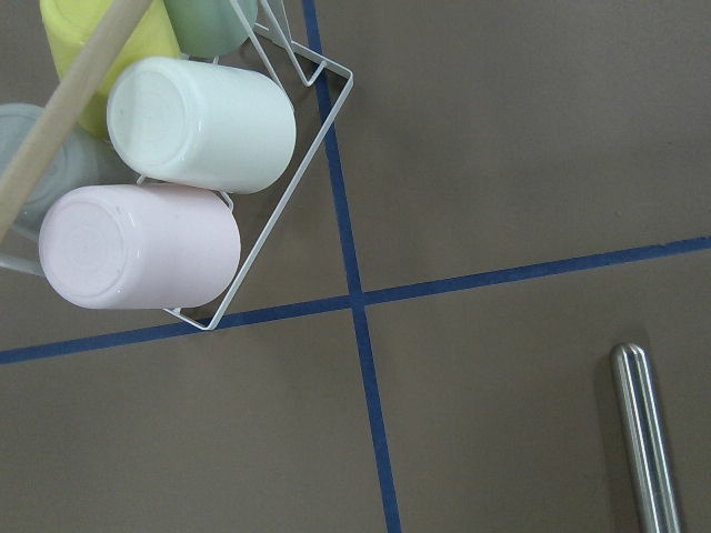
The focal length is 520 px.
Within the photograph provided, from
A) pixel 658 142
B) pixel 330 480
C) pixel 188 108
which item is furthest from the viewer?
pixel 658 142

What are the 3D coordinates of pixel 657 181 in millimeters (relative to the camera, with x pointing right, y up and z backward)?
(229, 67, -392)

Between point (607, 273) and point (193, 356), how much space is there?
1.028ft

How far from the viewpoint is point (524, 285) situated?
15.15 inches

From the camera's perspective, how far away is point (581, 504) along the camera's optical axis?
36.4 centimetres

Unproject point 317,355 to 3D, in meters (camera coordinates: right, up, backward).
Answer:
(-0.029, -0.064, -0.382)

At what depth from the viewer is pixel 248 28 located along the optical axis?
0.972 ft

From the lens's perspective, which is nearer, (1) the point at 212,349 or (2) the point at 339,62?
(1) the point at 212,349

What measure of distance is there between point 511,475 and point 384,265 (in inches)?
6.91

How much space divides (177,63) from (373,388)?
0.248 m

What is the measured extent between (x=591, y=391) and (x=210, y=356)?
28.0cm

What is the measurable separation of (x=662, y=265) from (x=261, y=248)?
0.300 meters

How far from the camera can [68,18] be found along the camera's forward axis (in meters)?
0.246

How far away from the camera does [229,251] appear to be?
29.2 centimetres

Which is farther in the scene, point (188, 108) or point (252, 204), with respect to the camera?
point (252, 204)

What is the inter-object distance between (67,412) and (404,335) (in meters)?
0.256

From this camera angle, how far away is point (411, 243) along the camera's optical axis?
0.391m

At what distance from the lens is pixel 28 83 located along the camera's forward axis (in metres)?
0.416

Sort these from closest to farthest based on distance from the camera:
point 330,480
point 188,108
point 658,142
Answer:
point 188,108 < point 330,480 < point 658,142

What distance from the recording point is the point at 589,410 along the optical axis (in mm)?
372

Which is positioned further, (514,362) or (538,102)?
(538,102)

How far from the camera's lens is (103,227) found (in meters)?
0.233

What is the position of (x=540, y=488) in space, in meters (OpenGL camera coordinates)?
(0.131, -0.155, -0.367)
